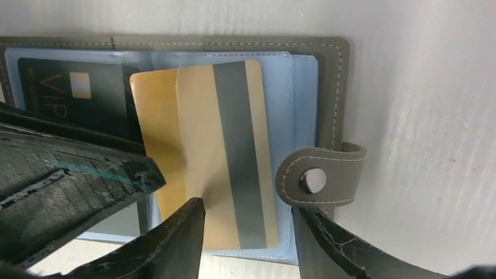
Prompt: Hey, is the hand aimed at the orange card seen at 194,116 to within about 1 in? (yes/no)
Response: no

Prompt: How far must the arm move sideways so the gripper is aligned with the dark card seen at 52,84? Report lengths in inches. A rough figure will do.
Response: left 3 in

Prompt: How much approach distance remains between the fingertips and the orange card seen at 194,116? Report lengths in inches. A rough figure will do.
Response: 1 in

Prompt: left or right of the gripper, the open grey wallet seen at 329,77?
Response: right

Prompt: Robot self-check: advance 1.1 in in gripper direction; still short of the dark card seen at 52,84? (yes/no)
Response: yes

